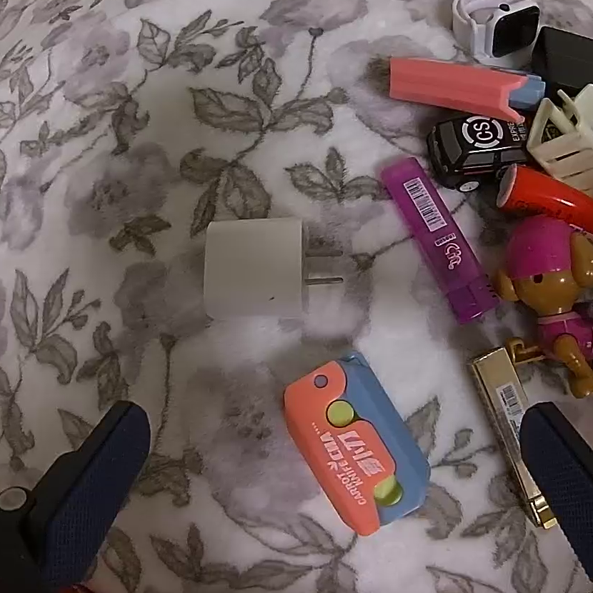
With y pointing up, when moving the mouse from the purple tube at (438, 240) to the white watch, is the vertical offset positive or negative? Positive
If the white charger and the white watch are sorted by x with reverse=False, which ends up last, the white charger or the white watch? The white watch
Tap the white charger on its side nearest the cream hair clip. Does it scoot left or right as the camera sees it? Left
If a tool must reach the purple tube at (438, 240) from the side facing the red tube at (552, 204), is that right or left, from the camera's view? Right
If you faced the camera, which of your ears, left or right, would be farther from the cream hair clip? Right
